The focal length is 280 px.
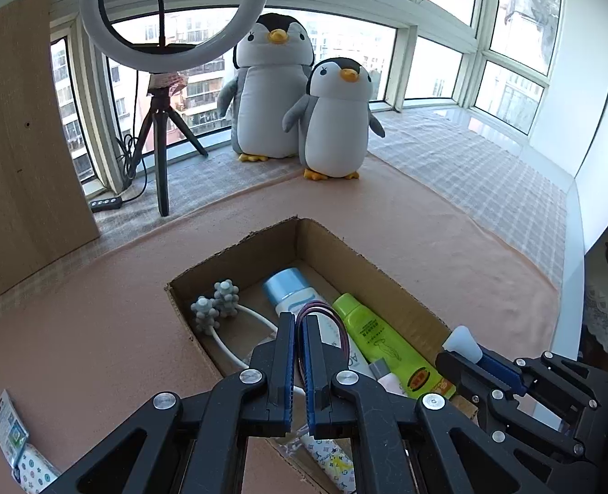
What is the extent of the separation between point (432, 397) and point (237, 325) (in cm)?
23.4

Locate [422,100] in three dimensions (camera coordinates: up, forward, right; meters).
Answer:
(0.647, 1.030, 0.525)

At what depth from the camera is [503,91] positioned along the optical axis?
3.465 ft

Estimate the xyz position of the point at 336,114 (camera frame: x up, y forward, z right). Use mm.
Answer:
(207, 401, 52)

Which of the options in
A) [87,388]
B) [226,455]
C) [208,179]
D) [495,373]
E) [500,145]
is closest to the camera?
[226,455]

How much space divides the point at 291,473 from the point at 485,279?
357mm

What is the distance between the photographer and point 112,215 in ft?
1.234

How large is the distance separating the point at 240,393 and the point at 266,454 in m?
0.185

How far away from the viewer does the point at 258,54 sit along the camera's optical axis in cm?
39.2

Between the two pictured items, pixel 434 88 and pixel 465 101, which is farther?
pixel 465 101

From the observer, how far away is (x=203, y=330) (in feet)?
0.819

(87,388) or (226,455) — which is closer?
(226,455)

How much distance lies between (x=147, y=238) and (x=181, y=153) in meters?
0.238

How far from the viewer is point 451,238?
1.332 feet

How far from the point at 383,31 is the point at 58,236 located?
98.1 cm

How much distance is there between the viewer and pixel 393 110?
88.6 cm

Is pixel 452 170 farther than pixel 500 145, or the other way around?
pixel 500 145

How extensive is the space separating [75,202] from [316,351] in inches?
15.94

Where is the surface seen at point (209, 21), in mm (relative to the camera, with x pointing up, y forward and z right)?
(404, 354, -166)

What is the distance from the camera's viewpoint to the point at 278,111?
0.454 m

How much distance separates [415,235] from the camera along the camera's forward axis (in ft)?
1.318

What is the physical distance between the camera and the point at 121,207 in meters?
0.398

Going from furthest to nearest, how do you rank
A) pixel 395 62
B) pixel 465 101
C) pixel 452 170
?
1. pixel 465 101
2. pixel 395 62
3. pixel 452 170
